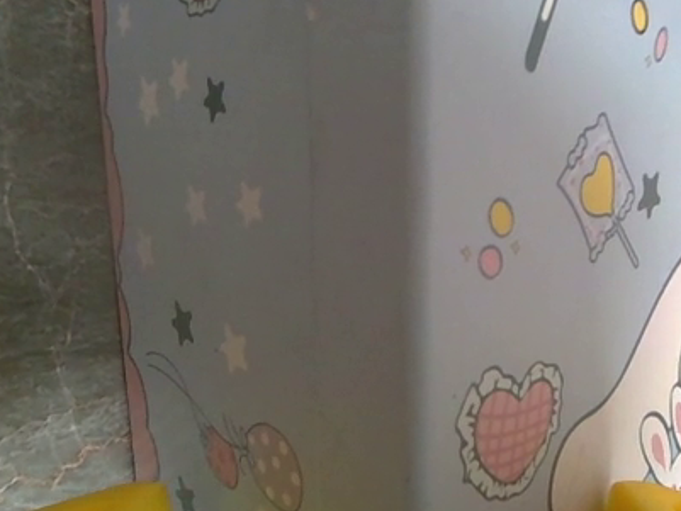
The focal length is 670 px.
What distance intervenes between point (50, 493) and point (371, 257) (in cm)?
8.5

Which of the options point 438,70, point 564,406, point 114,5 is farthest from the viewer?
point 114,5

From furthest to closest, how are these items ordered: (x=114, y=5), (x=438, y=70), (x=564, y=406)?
(x=114, y=5), (x=564, y=406), (x=438, y=70)

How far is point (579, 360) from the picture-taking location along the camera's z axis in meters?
0.08

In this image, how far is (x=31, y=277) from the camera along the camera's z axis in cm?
10.9

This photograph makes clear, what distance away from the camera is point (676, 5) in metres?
0.08

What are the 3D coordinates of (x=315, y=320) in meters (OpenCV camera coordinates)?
(-0.003, 0.007, 0.070)

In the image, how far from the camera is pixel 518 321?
0.226 ft

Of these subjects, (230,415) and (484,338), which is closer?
(484,338)

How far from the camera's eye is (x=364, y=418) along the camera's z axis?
2.60 inches

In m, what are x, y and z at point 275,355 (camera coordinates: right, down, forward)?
(-0.007, 0.012, 0.077)

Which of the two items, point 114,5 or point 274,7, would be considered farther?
point 114,5

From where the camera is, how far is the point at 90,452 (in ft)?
0.39

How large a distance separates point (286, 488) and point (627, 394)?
4.7 centimetres

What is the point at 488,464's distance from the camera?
6.9 centimetres

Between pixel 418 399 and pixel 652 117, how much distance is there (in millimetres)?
46

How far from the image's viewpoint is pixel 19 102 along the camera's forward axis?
104 mm

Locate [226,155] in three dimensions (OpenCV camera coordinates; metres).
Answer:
(-0.013, -0.012, 0.080)

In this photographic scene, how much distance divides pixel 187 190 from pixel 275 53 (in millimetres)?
27

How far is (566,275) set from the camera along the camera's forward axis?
73 millimetres

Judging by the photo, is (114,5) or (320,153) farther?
(114,5)

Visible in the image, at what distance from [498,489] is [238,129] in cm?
4.9

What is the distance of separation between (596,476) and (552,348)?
2.4 cm
